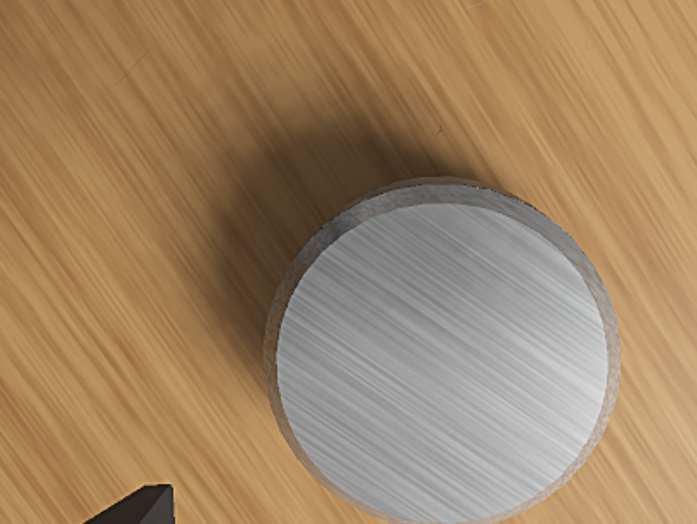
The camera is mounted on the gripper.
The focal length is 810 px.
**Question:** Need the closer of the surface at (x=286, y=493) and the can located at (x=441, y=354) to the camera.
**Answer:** The can located at (x=441, y=354).

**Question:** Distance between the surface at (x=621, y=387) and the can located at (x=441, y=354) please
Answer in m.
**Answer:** 0.064 m.

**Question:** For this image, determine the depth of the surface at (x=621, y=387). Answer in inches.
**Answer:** 8.7 in.

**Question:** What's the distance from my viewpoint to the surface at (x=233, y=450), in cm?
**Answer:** 23.3 cm.

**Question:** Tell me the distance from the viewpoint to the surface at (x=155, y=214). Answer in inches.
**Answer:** 8.8 in.

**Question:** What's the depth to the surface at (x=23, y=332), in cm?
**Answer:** 23.3 cm.

